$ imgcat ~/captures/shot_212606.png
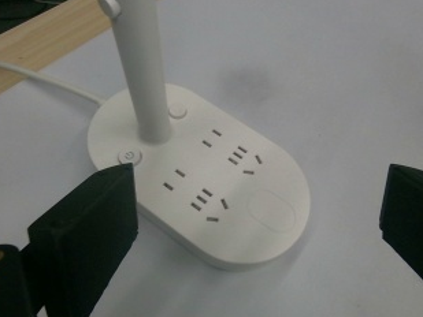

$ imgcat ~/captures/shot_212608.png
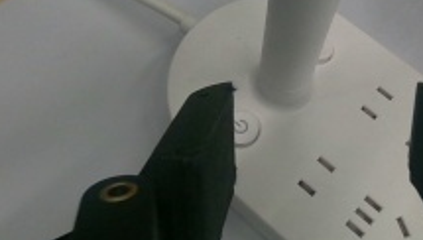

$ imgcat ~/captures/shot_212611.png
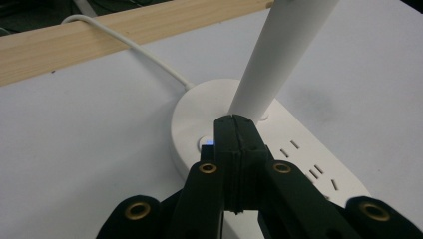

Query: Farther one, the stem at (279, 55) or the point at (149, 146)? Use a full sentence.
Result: Checking the stem at (279, 55) against the point at (149, 146), the farther from the camera turns out to be the point at (149, 146).
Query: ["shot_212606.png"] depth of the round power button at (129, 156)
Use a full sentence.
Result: The round power button at (129, 156) lies at roughly 21.5 cm from the camera.
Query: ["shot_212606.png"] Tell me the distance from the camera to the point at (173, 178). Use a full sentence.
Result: Looking through the camera, the point at (173, 178) is about 21.0 cm away.
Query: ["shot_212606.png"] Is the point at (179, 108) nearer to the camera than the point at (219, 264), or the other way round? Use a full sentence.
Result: Weighing the point at (219, 264) against the point at (179, 108) for camera distance, the nearer is the point at (219, 264).
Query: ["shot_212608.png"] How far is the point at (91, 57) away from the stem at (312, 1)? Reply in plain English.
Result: Straight-line distance, the point at (91, 57) to the stem at (312, 1): 14.3 cm.
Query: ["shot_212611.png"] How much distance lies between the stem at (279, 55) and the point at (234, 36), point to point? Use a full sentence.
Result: The 3D distance between the stem at (279, 55) and the point at (234, 36) comes to 19.2 cm.
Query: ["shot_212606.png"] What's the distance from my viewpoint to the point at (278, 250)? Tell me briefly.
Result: The scene depth at the point at (278, 250) is 19.1 cm.
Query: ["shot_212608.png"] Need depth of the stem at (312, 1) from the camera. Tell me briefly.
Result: The scene depth at the stem at (312, 1) is 11.7 cm.
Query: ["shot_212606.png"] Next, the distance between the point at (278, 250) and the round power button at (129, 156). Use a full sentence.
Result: Going straight from the point at (278, 250) to the round power button at (129, 156) covers 12.1 cm.
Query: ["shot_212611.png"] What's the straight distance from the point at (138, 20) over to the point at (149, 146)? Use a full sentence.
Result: The actual distance between the point at (138, 20) and the point at (149, 146) is close to 19.6 cm.
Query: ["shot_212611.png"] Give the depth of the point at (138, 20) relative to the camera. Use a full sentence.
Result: The distance between the lens and the point at (138, 20) is 28.7 cm.
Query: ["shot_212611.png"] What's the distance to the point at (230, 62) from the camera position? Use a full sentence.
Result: In camera coordinates, the point at (230, 62) has a depth of 24.6 cm.
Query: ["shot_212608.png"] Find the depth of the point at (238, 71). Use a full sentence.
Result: Measured from the camera, the point at (238, 71) is 18.7 cm away.
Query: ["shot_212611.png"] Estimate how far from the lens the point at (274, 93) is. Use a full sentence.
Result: The distance from the camera to the point at (274, 93) comes out to 11.9 cm.
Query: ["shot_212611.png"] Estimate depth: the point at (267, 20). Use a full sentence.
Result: The point at (267, 20) has a depth from the camera of 9.1 cm.
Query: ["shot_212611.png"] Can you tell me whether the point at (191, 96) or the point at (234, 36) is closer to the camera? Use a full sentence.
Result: Between the point at (191, 96) and the point at (234, 36), the one that comes first in depth is the point at (191, 96).
